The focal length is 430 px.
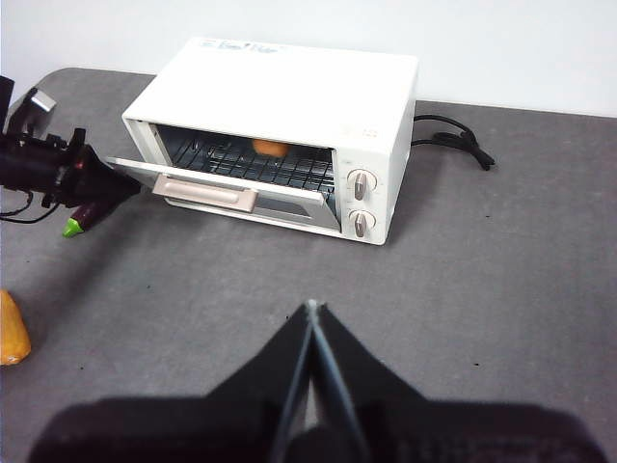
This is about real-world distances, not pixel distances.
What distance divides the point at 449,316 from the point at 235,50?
0.50 meters

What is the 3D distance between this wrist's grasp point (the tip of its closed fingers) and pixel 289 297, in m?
0.49

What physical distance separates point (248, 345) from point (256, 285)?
0.310ft

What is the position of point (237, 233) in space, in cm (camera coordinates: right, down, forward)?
(-12.8, 0.6, 70.3)

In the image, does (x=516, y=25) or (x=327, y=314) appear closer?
(x=327, y=314)

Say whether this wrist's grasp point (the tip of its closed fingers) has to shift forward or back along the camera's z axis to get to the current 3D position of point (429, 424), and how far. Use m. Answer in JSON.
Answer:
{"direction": "back", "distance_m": 0.080}

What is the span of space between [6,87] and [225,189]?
10.58 inches

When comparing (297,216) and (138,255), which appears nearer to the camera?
(297,216)

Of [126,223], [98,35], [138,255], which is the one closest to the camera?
[138,255]

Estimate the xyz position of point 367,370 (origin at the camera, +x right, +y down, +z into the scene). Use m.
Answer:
(0.011, 0.029, 0.090)

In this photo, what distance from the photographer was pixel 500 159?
0.76 metres

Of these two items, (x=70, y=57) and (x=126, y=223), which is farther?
(x=70, y=57)

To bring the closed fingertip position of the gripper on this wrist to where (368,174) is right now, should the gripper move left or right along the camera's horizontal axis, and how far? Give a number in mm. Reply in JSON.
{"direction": "right", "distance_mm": 64}

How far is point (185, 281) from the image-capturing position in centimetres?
65.2

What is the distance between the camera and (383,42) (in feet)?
2.68

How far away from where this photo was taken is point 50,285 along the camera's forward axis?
664mm

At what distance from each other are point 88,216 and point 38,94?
0.23 metres

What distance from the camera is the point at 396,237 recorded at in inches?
26.57

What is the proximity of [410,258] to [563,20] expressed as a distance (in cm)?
46.4

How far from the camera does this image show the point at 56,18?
0.97 m

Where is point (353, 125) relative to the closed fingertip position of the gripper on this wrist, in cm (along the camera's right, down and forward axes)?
(4.5, -15.3, 39.4)

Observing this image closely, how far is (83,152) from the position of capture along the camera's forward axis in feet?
1.83

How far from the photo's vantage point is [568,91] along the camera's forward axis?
2.617ft

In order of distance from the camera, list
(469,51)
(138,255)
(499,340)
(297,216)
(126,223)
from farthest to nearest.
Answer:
(469,51) > (126,223) > (138,255) > (297,216) > (499,340)

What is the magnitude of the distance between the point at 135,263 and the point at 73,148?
8.01 inches

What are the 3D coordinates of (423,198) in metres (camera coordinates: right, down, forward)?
(0.178, -0.053, 0.722)

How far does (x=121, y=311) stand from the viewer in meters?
0.63
